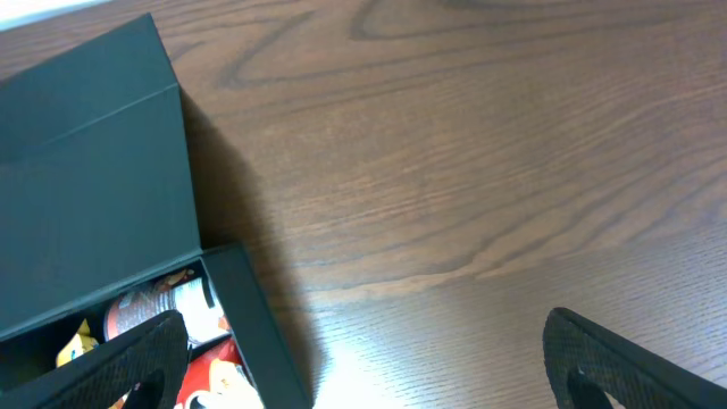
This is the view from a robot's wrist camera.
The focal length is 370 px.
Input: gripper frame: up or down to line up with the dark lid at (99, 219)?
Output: down
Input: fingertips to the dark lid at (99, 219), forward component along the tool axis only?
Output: around 21.0 centimetres
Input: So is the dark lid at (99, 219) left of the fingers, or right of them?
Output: left
